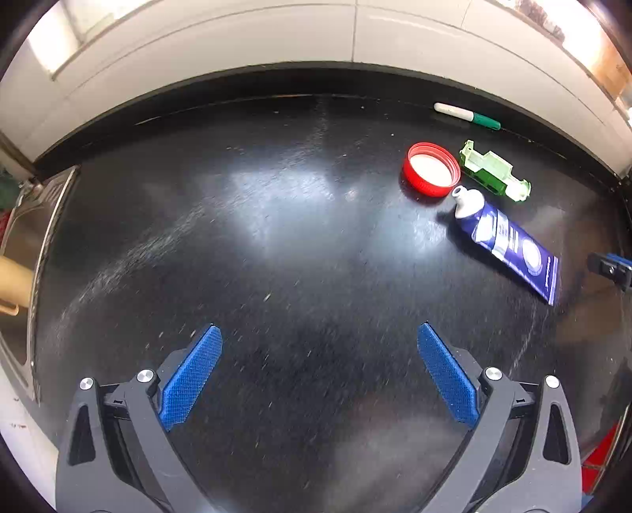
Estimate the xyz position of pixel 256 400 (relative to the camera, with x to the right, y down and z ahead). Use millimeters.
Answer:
(-48, 112, 167)

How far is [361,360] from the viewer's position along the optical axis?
6.96 inches

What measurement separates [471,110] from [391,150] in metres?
0.160

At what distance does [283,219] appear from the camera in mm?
215

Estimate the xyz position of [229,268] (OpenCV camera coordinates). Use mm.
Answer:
(-76, 6, 202)

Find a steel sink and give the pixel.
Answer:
(36, 236)

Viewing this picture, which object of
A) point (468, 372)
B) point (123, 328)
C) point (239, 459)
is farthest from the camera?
point (123, 328)

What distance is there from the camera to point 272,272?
20.0 cm

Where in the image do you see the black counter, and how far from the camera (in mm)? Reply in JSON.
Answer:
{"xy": [276, 236], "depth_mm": 210}

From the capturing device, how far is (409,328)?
18.3cm

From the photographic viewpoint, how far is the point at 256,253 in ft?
0.674

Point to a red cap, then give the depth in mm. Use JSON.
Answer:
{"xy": [431, 169], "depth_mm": 220}

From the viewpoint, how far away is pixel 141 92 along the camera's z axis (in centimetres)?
22.9

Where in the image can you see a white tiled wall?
(316,36)

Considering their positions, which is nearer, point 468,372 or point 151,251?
point 468,372

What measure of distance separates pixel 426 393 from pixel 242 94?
1.305ft

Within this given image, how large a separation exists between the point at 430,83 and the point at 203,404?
42.3cm

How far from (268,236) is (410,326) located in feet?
0.474

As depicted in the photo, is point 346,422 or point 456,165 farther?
point 456,165

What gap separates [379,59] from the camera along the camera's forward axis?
0.211 meters

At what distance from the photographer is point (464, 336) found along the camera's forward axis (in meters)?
0.177
